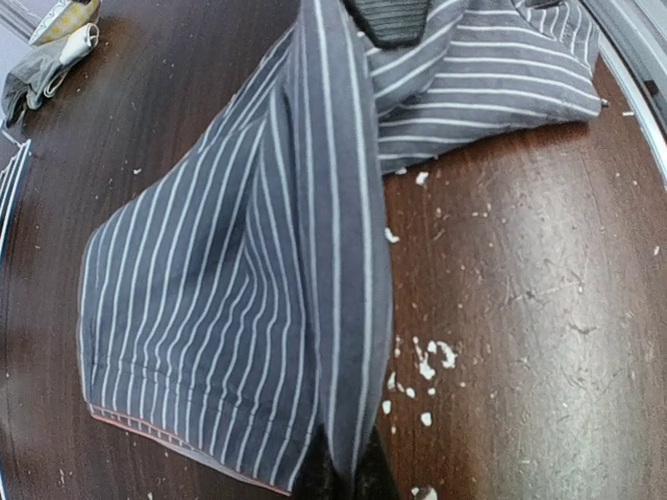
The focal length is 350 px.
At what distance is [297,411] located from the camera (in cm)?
11.1

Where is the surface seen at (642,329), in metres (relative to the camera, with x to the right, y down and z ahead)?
(0.099, 0.023, 0.085)

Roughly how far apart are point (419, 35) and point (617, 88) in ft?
0.32

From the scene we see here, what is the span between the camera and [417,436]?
9.9cm

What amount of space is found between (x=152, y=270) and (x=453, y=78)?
0.13m

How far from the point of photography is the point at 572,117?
0.10 meters

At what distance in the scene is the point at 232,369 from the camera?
120 millimetres

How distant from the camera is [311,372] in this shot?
11.2 cm

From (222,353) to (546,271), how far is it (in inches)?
4.63

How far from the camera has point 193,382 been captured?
4.78 inches

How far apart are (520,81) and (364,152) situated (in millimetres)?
75

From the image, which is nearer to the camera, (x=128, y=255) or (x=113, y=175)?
(x=128, y=255)

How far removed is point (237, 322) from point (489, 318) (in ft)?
0.29

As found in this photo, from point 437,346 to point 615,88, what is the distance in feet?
0.44

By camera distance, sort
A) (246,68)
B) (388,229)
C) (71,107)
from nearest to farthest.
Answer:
(388,229), (246,68), (71,107)

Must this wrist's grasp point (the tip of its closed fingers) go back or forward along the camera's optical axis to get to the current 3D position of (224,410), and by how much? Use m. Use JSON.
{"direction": "forward", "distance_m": 0.022}

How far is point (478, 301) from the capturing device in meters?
0.10

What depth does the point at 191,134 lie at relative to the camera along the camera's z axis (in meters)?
0.17

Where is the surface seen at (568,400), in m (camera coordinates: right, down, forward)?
(0.070, 0.044, 0.088)

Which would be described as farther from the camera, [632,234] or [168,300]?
[168,300]

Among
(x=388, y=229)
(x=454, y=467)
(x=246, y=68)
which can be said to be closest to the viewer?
(x=454, y=467)

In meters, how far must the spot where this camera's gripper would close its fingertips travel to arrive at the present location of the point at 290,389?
0.03

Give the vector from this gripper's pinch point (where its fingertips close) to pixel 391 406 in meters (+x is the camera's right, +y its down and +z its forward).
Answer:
(0.014, -0.006, 0.011)

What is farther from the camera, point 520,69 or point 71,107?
point 71,107

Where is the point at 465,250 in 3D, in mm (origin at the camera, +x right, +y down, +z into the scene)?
(40, -3, 110)

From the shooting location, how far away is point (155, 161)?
16.8 centimetres

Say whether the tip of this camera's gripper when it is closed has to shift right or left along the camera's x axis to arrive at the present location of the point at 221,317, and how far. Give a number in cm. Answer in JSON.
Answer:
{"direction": "left", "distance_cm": 4.7}
